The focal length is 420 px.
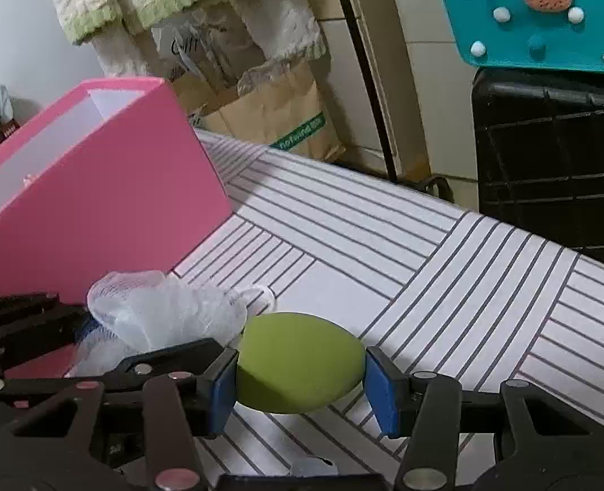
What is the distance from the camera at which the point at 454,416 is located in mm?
81

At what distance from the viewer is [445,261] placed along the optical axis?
8.13 inches

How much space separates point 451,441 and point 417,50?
35.91 inches

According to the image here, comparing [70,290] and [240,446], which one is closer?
[240,446]

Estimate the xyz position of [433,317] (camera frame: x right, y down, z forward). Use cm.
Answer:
(6.1, 3.3, 18.6)

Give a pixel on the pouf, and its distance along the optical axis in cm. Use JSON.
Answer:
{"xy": [161, 307], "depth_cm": 17.1}

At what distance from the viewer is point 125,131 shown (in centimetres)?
21.6

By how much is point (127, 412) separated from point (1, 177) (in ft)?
1.14

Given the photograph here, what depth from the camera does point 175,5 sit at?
74.5cm

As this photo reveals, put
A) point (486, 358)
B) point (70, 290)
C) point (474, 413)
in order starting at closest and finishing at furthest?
point (474, 413) → point (486, 358) → point (70, 290)

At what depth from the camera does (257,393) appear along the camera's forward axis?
13.8 cm

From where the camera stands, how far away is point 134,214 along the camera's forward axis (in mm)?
238

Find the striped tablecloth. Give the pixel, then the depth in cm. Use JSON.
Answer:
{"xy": [476, 302], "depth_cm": 18.4}

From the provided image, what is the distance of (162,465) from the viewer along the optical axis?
62mm

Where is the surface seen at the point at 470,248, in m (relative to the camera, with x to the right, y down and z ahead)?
(0.088, 0.001, 0.207)

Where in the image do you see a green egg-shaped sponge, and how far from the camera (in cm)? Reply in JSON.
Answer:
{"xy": [298, 361], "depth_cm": 14.0}

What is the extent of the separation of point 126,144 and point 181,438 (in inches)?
7.49

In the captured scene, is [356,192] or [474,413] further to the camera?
[356,192]

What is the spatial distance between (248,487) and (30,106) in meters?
1.49

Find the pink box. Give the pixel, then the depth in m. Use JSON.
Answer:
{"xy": [82, 206], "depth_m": 0.212}

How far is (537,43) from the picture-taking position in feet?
1.68
